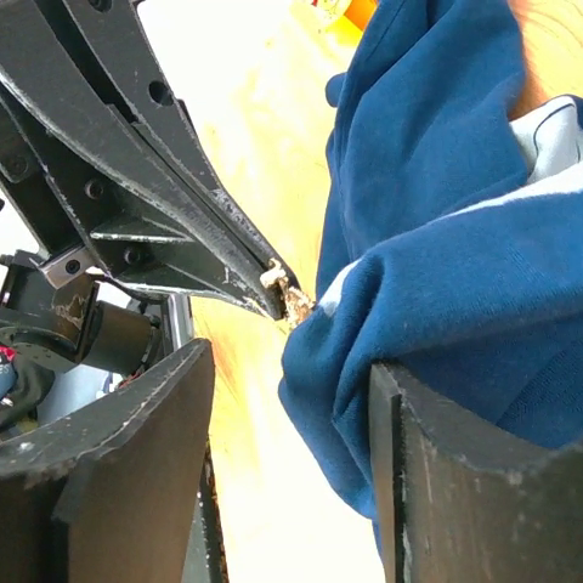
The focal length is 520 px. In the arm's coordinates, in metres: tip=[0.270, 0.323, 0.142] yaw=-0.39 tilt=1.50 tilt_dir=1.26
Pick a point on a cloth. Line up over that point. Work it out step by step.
Cloth: pixel (576, 252)
Where the gripper would land: (508, 444)
Gap right in the picture ≈ 0.074 m
Gap up in the picture ≈ 0.007 m
Picture right, in the arm's axes = (cos(yaw), sin(yaw)) = (cos(-0.39), sin(-0.39)) = (0.925, -0.380)
Picture up, in the arm's axes = (-sin(yaw), cos(yaw)) = (0.380, 0.925)
Move = gap right × picture right + gap up × picture up = 0.074 × (0.925, -0.380) + 0.007 × (0.380, 0.925) = (0.071, -0.022) m
New position = tip + move = (0.270, 0.323) + (0.071, -0.022) = (0.341, 0.301) m
Distance to move = √(0.071² + (-0.022)²) = 0.074 m
Lined up before moving (within 0.02 m)? 0.074 ≥ 0.02, so no
